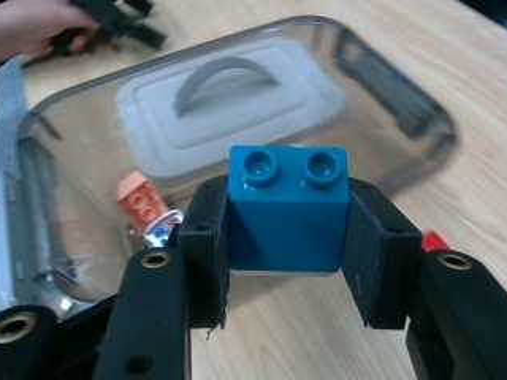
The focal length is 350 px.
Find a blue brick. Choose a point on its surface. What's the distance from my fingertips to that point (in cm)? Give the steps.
Where the fingertips would meet: pixel (276, 209), depth ≈ 11.2 cm
Blue brick: pixel (289, 181), depth ≈ 10.2 cm
Forward = object depth − fingertip depth = 10.2 − 11.2 = -1.0 cm
Right of the fingertips ≈ 0.3 cm
Down from the fingertips ≈ -0.9 cm
Total distance = √(forward² + right² + down²) = √((-1.0)² + 0.3² + (-0.9)²) = 1.4 cm
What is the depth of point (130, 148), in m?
0.359
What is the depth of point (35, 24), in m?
0.408
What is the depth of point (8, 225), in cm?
19.0
